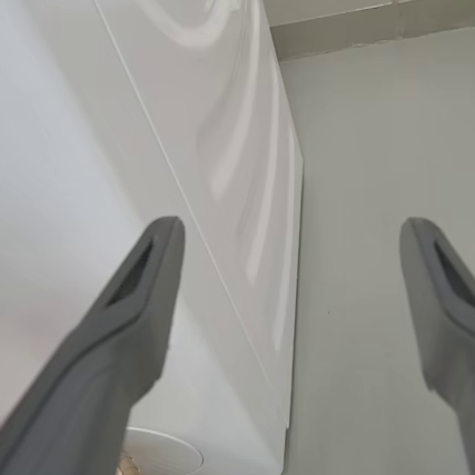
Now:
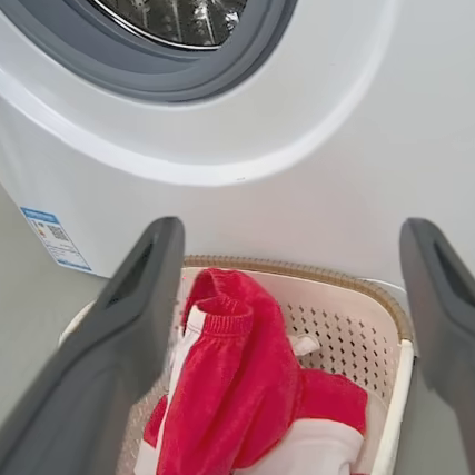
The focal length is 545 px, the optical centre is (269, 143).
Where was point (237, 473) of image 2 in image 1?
out of view
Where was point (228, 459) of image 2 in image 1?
out of view
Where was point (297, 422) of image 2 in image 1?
out of view
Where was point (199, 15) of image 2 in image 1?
out of view
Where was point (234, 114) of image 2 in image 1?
out of view
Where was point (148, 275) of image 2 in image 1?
on the gripper
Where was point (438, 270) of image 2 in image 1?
on the gripper
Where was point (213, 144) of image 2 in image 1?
out of view
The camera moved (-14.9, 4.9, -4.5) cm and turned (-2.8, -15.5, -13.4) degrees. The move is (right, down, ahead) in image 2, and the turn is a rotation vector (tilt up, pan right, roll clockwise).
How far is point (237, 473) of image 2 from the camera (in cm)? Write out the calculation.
In image 1: out of view, so can't triangulate
Depth ~ 42.0 cm
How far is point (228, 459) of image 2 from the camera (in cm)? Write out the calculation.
In image 1: out of view, so can't triangulate
Depth ~ 39.0 cm
